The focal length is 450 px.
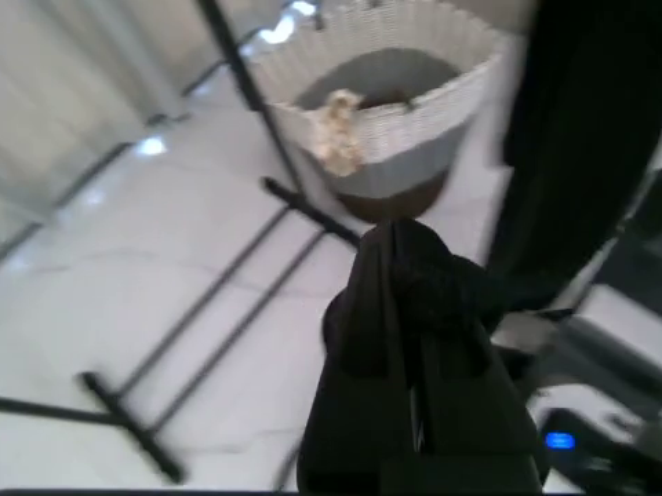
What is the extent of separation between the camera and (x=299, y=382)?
43.01 inches

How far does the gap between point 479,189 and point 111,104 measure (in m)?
1.166

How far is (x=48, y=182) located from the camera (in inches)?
57.52

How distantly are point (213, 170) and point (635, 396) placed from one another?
1.295m

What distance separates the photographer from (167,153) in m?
1.547

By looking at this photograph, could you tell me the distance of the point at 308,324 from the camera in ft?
3.800

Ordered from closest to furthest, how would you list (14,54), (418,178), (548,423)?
1. (548,423)
2. (418,178)
3. (14,54)

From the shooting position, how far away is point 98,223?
4.798 ft

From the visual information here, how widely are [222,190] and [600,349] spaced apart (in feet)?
3.822

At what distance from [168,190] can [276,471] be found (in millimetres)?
920

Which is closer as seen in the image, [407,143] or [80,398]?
[407,143]

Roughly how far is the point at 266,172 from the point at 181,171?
30.3 cm

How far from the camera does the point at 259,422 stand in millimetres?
1067

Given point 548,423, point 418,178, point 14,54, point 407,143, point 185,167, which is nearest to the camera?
point 548,423

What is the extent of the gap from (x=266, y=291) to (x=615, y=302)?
87.8cm

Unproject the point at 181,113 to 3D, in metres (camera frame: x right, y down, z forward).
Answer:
(-0.515, -0.465, 1.571)

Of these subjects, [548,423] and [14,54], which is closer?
[548,423]

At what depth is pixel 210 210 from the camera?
139.4 cm

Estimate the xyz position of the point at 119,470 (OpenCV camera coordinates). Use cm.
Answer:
(-50.4, 53.3, 108.1)

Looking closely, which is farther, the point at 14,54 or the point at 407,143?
the point at 14,54

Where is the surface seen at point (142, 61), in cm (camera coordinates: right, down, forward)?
(-57.0, -56.8, 138.2)

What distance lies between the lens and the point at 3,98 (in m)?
1.264

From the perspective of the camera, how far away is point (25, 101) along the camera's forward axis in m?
1.306
